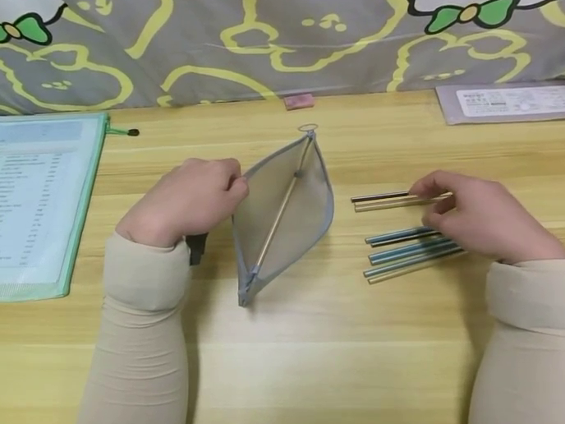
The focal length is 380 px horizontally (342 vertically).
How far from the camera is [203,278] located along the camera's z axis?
0.48 m

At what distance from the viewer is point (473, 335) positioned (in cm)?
45.1

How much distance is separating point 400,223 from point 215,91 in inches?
13.95

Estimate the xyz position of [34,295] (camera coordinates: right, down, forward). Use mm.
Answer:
(-315, 118, 458)

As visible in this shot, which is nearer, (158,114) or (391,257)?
(391,257)

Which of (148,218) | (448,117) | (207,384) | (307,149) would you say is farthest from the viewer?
(448,117)

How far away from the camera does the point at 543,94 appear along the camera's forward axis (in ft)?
2.00

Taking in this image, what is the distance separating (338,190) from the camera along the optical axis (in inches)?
20.90

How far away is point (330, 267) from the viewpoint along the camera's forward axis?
48.7 centimetres

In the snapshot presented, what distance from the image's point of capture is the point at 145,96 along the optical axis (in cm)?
58.7

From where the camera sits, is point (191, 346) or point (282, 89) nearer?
point (191, 346)

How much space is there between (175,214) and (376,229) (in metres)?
0.29

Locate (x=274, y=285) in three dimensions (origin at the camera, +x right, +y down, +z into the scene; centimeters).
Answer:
(-1.1, 10.0, 47.6)

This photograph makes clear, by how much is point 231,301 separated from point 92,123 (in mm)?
387

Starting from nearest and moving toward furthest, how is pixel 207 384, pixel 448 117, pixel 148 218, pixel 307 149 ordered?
pixel 148 218 < pixel 207 384 < pixel 307 149 < pixel 448 117

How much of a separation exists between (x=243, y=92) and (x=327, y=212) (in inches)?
11.79

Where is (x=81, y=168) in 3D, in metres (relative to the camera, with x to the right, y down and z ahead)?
(-0.306, -0.072, 0.547)

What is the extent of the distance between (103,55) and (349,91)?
37.5 centimetres

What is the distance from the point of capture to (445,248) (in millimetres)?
494

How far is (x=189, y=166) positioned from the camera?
364mm

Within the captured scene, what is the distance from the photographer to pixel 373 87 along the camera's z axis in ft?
2.00

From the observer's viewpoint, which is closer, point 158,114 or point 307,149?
point 307,149

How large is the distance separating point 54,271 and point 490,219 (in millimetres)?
498
